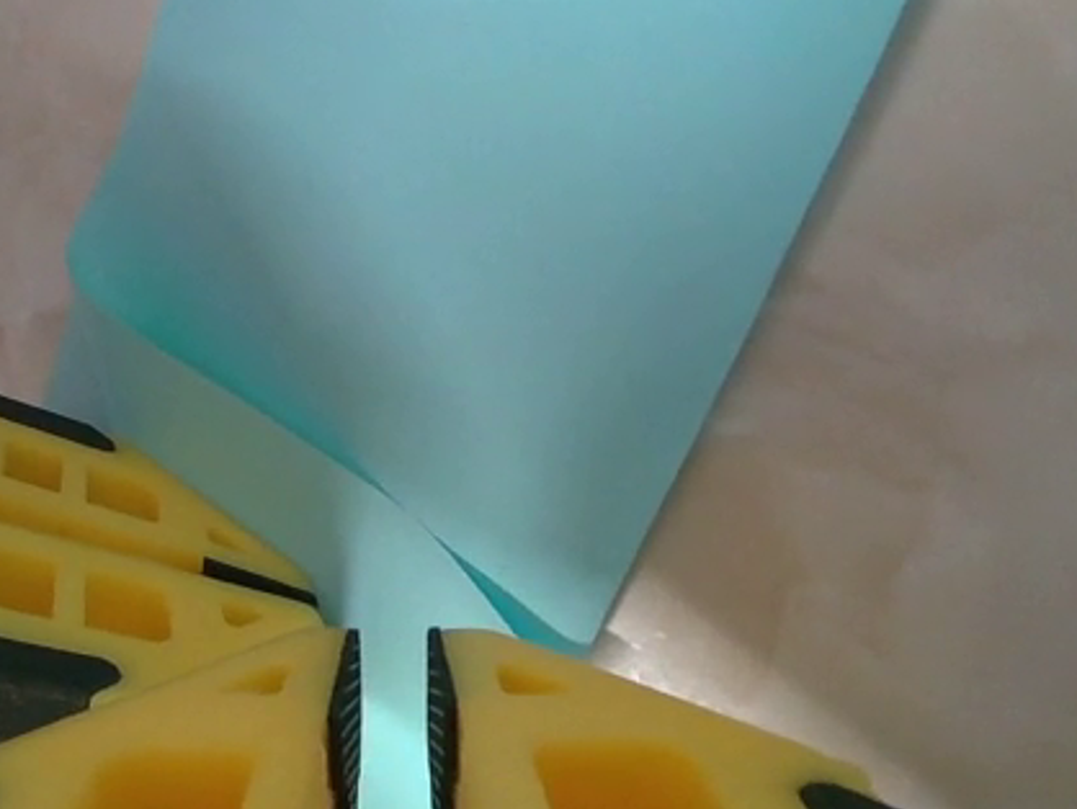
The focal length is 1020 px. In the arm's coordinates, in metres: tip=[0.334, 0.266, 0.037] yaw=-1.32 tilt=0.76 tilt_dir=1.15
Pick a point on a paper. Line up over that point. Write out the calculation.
Paper: at (570, 52)
Spot straight below the gripper: (532, 606)
Error right in the picture ≈ 0.005 m
Error up in the picture ≈ 0.061 m
Picture right, in the arm's axes = (cos(yaw), sin(yaw)) = (cos(-1.32), sin(-1.32)) = (0.248, -0.969)
Picture up, in the arm's axes = (-sin(yaw), cos(yaw)) = (0.969, 0.248)
Move = error right × picture right + error up × picture up = 0.005 × (0.248, -0.969) + 0.061 × (0.969, 0.248) = (0.060, 0.010) m
Target = tip + move = (0.334, 0.266) + (0.060, 0.010) = (0.394, 0.276) m
Length of the move = √(0.060² + 0.010²) = 0.061 m
Lined up already (within 0.02 m)? 0.061 ≥ 0.02, so no
